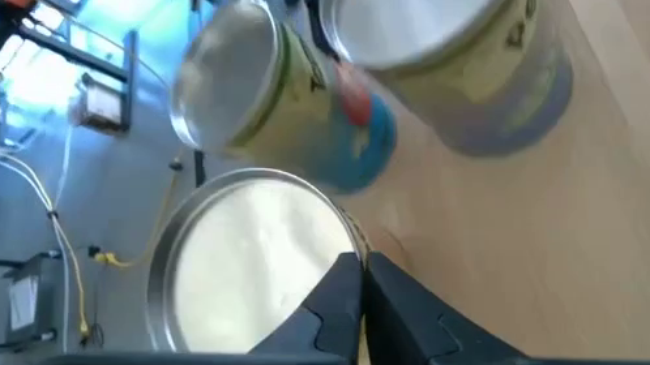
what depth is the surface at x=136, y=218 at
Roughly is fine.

The surface at x=136, y=218 sits 90 inches from the camera.

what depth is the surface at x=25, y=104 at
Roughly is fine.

The surface at x=25, y=104 sits 148 inches from the camera.

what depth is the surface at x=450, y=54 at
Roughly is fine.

The surface at x=450, y=54 sits 5 inches from the camera.

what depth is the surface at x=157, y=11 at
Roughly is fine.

The surface at x=157, y=11 sits 108 inches from the camera.

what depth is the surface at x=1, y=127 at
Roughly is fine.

The surface at x=1, y=127 sits 152 inches from the camera.

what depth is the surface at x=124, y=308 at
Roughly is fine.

The surface at x=124, y=308 sits 83 inches from the camera.

